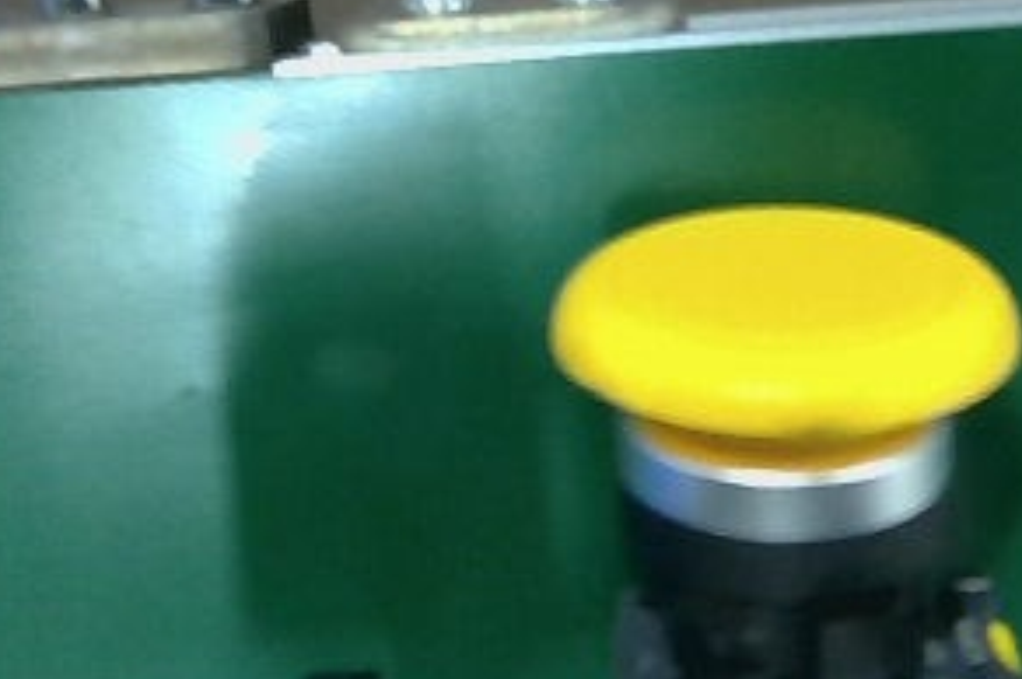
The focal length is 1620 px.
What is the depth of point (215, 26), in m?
0.153
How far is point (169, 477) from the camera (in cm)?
16.3
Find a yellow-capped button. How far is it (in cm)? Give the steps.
Location: (799, 330)
Edge pixels: (551, 332), (1020, 332)
Span in pixels = 1020 - 551 = 469 px
Real span ≈ 4.3 cm
Distance = focal length × real span / span in pixels = 1620 × 4.3 / 469 = 14.9 cm
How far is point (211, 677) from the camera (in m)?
0.168
